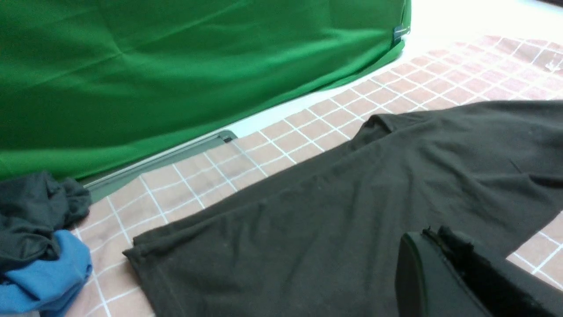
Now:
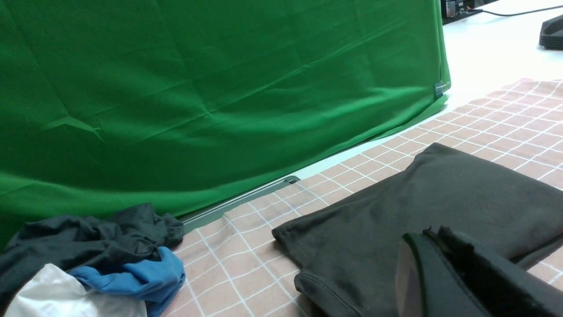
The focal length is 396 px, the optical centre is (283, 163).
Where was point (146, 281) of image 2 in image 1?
[37, 298]
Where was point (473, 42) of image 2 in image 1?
out of view
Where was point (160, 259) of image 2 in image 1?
[57, 256]
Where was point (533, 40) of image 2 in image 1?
out of view
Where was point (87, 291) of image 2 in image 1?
out of view
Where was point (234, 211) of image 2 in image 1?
[155, 176]
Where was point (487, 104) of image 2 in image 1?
[445, 57]
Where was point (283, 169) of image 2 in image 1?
[218, 121]
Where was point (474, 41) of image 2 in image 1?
out of view
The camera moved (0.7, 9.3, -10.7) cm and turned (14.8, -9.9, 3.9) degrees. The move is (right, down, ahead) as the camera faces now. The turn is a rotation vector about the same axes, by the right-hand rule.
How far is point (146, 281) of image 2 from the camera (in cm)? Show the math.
Same point in image 1: (37, 298)
Lens distortion: small
Without the rotation = (37, 298) rotated by (-14.8, 9.9, -3.9) degrees = (112, 423)
Disparity in y = 423 - 281 = 142 px
Pixels from centre = 423 - 163 = 260 px
Depth = (focal length * move down - pixels from centre * move ahead) / disparity = (396 * 9.3 - 260 * (-10.7)) / 142 = (3682.8 - (-2782)) / 142 = 6464.8 / 142 = 45.5 cm
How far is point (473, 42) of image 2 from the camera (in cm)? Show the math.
Same point in image 1: out of view, so can't triangulate
Estimated depth: about 132.3 cm
